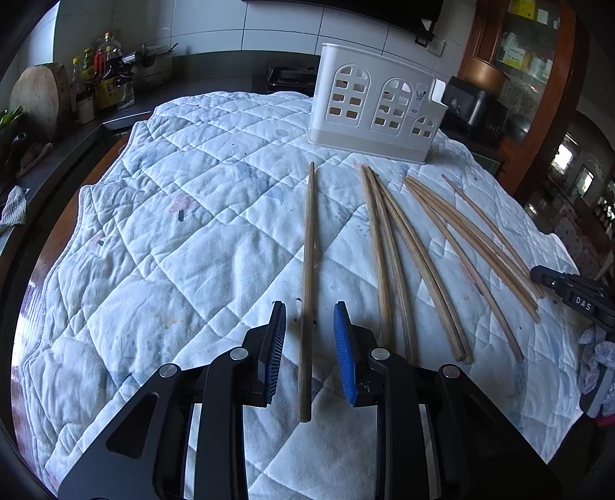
The estimated depth of the lone chopstick near column 309, row 238 from the camera is 17.7 cm.
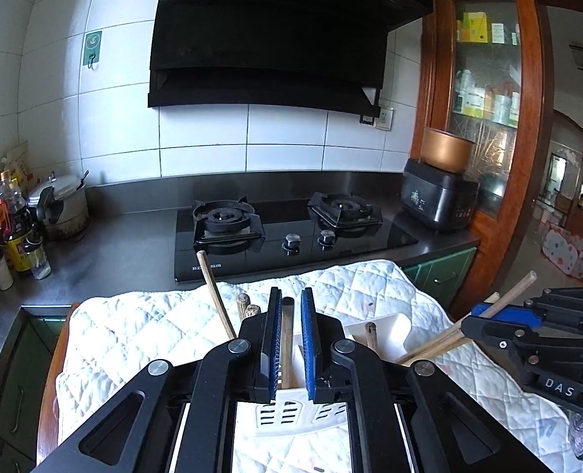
The estimated depth of the white slotted utensil holder near column 288, row 410 from the camera is 21.2 cm.
